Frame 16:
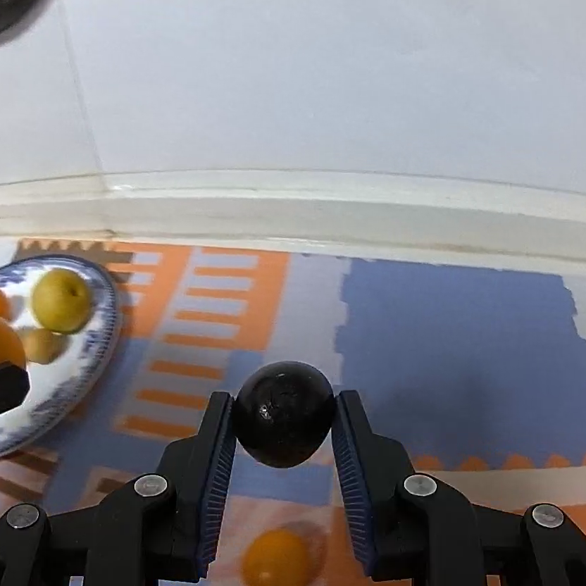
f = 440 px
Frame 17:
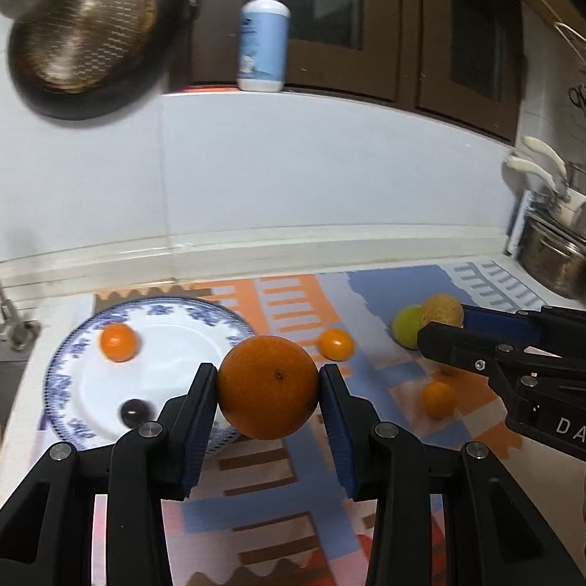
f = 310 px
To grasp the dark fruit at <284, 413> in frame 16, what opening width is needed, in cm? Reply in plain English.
For the dark fruit at <284, 413> in frame 16, the width is 2.7 cm.
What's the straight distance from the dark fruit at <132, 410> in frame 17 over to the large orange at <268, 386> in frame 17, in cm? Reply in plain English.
Taking depth into account, the dark fruit at <132, 410> in frame 17 and the large orange at <268, 386> in frame 17 are 16.7 cm apart.
